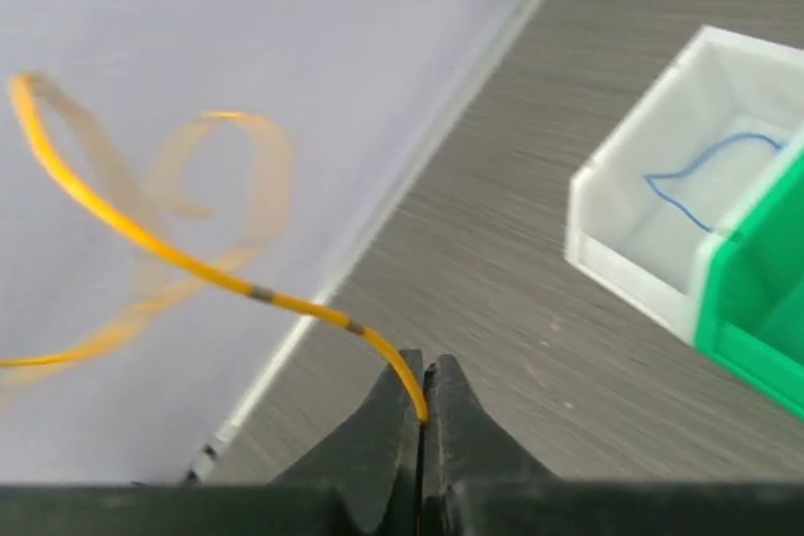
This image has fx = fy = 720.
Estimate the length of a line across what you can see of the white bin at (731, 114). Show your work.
True span ≈ 18.5 cm
Edge pixels: (612, 290), (772, 43)
Apparent span = √((772 - 612)² + (290 - 43)²) = 294 px
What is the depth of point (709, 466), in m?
0.425
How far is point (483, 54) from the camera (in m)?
0.771
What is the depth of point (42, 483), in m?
0.692
